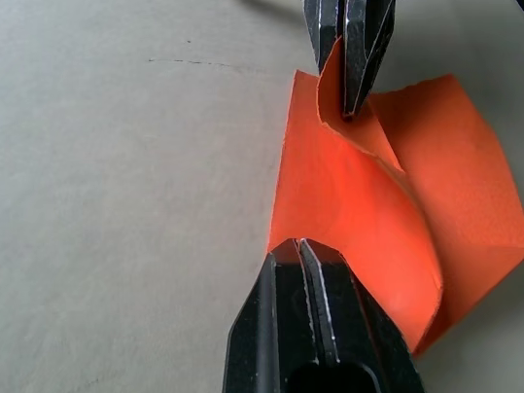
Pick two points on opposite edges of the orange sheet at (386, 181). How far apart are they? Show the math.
Real size: about 8.6 cm
Edge pixels: (289, 112), (510, 270)
Size in the image = sqrt((510 - 289)^2 + (270 - 112)^2) = 272 px
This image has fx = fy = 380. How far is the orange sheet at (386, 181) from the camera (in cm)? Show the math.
Depth = focal length * real size / size in the image = 380 * 8.6 / 272 = 12.0 cm
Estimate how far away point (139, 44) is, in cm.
15.2
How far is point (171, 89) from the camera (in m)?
0.141
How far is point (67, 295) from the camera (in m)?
0.094
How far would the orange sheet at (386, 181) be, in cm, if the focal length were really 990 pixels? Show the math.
Depth = focal length * real size / size in the image = 990 * 8.6 / 272 = 31.3 cm
